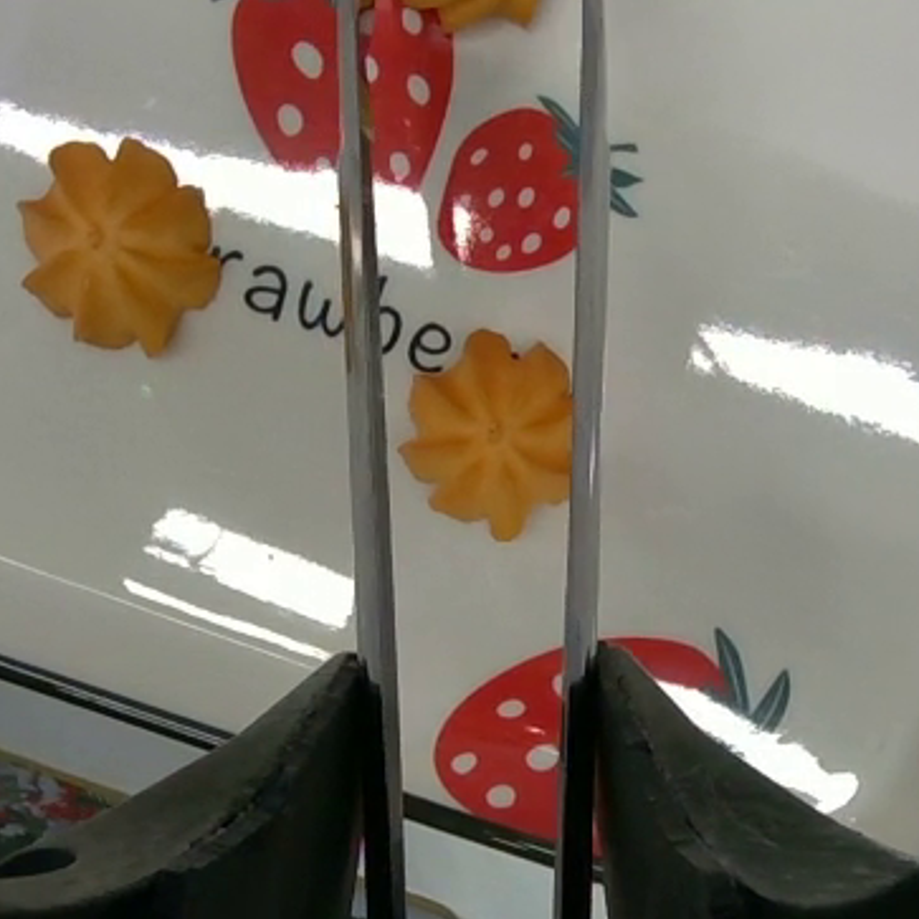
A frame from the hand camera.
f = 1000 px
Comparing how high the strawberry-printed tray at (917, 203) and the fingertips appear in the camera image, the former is higher.
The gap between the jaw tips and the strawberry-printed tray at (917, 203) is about 14 cm.
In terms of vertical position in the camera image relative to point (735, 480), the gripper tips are further down.
